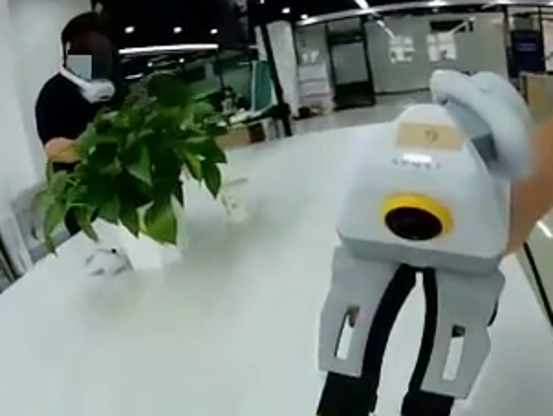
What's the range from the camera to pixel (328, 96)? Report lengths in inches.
225.2 in or so.
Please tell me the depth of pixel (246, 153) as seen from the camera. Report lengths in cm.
The camera is 168.8 cm from pixel (246, 153).
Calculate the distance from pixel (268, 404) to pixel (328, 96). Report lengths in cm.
About 576.0 cm.
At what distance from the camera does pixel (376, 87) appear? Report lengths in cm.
I'd say 553.2 cm.
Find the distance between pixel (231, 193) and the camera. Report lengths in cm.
Pixel (231, 193) sits about 80.8 cm away.
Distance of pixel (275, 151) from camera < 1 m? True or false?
False.
